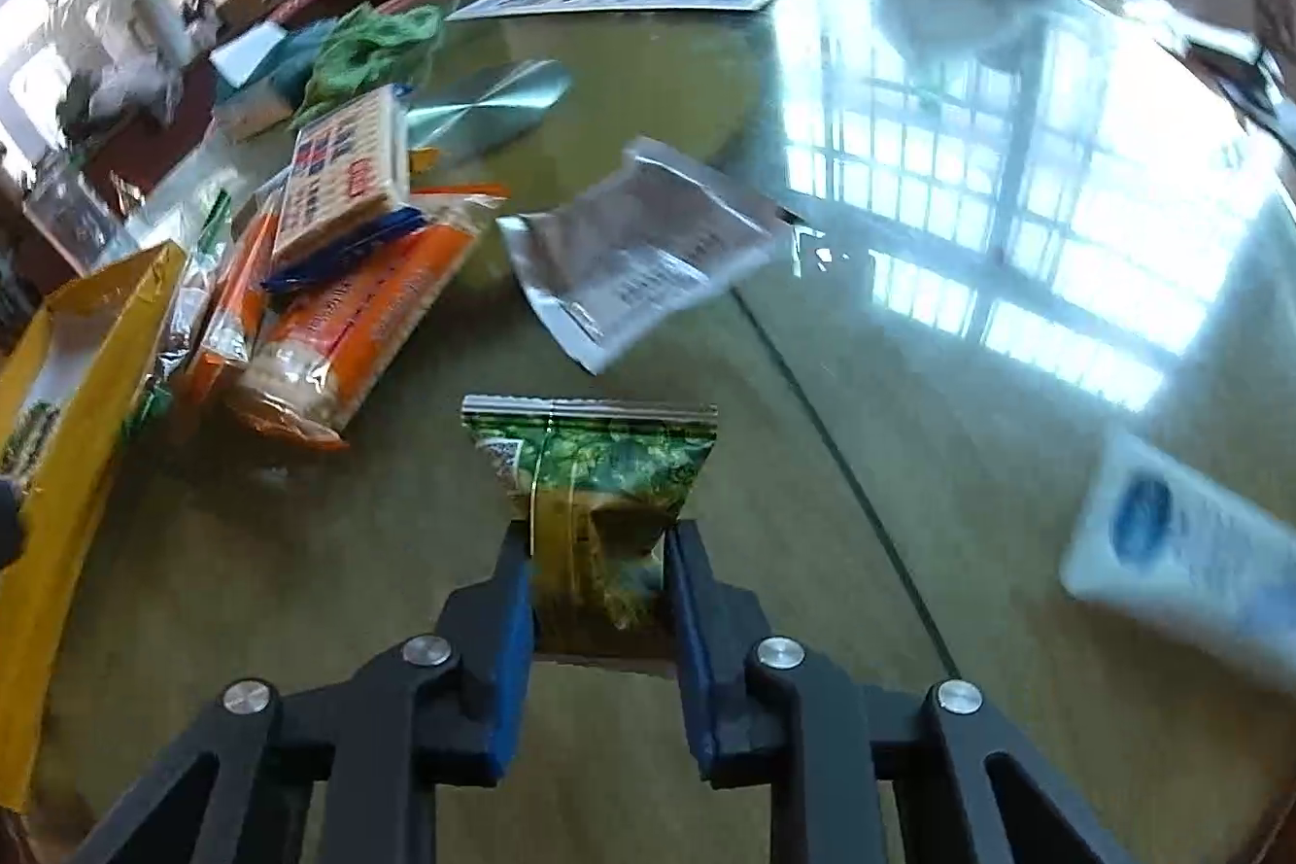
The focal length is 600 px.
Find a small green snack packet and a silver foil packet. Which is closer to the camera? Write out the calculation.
Small green snack packet: pixel (594, 488), depth ~ 10.8 cm
Silver foil packet: pixel (643, 246), depth ~ 18.5 cm
Depths: 10.8 < 18.5
Closer: small green snack packet
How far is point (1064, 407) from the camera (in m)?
0.145
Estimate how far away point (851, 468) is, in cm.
16.3
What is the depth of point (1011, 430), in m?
0.150
